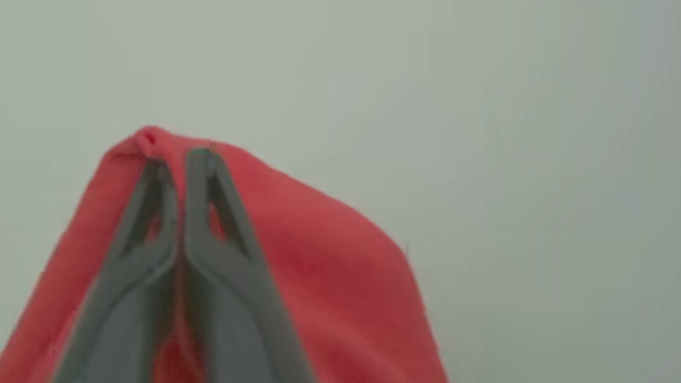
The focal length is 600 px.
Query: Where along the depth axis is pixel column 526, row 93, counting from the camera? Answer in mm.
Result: 488mm
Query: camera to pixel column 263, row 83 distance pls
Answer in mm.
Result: 447mm
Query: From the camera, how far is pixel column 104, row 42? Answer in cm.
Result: 41.4cm
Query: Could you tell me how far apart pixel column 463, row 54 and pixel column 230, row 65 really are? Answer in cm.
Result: 17.3cm
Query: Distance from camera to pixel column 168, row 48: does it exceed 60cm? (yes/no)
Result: no
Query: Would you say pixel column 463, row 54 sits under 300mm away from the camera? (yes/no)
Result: no
